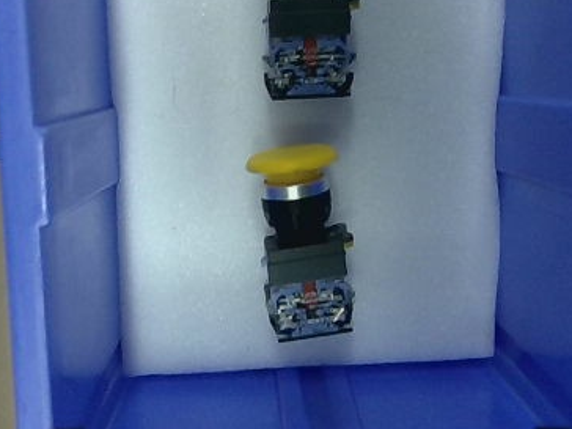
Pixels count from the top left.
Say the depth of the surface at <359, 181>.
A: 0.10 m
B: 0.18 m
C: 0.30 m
C
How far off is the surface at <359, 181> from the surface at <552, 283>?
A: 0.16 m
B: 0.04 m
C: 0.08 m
C
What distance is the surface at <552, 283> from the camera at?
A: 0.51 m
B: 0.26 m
B
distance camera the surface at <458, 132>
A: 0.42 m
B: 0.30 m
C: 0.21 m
B
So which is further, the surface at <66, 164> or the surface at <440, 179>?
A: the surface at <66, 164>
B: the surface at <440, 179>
B
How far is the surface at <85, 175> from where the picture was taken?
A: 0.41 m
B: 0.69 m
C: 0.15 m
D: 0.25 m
D
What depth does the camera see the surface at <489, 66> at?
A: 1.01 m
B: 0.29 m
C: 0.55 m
B
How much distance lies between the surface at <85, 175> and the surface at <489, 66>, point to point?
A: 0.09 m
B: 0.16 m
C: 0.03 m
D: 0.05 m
B
